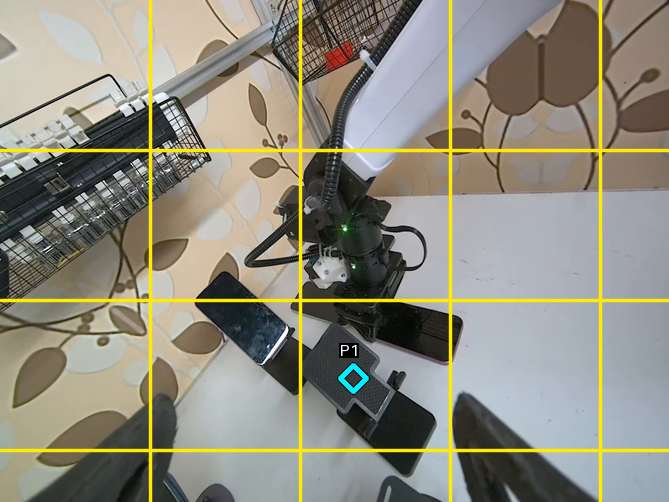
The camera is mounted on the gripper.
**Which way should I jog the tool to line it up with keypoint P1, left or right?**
Right.

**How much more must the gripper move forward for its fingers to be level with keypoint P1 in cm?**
15.4 cm.

